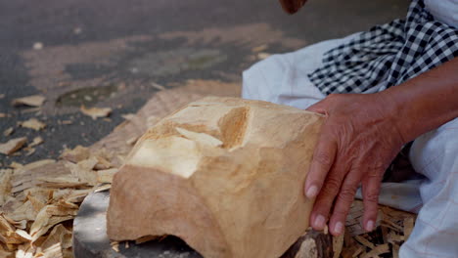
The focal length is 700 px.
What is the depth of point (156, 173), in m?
0.47
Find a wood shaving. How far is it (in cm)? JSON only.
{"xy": [29, 101], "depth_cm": 100.4}
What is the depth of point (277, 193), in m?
0.48
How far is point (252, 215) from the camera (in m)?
0.47
